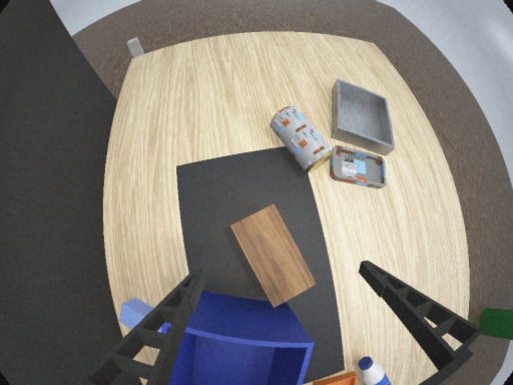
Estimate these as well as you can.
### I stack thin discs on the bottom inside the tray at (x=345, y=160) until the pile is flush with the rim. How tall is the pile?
Approximately 12 millimeters

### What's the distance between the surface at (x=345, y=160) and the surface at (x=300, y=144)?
Approximately 122 millimeters

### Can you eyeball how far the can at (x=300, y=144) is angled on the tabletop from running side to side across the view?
Approximately 57 deg

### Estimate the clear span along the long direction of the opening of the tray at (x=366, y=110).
Approximately 149 millimeters

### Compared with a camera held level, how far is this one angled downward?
Approximately 74 deg

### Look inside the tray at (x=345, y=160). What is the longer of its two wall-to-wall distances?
Approximately 119 millimeters

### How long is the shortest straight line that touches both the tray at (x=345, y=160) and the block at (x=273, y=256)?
Approximately 143 millimeters

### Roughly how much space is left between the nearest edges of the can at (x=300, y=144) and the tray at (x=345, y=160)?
Approximately 11 millimeters

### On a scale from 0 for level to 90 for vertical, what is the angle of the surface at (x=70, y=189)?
Approximately 90 deg

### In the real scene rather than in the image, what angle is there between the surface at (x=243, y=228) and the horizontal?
Approximately 0 deg

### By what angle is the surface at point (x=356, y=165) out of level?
Approximately 0 deg

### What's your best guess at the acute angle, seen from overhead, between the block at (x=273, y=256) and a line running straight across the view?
Approximately 63 deg

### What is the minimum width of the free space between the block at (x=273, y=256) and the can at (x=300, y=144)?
Approximately 94 millimeters

